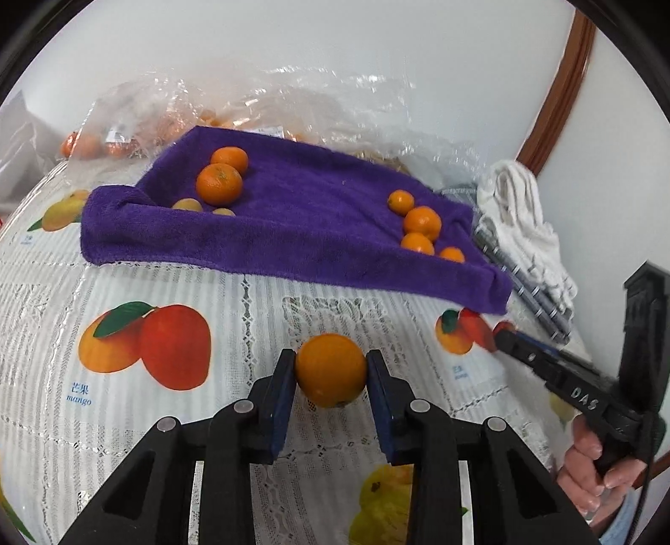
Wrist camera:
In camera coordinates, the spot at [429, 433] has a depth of 6.0 centimetres.
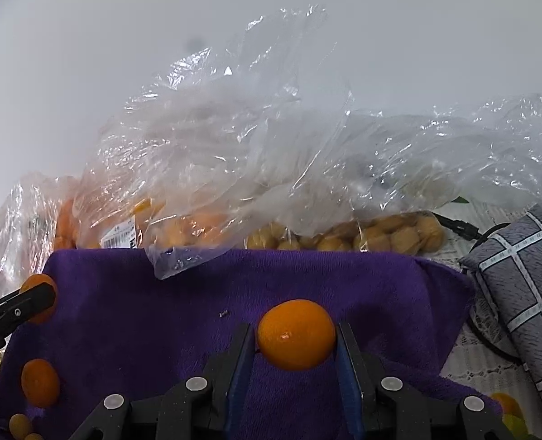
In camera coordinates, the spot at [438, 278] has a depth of 15.2 centimetres.
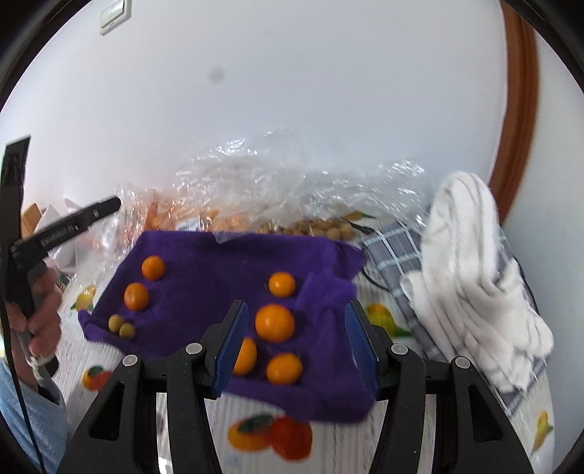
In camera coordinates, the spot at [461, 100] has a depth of 26.1 centimetres.
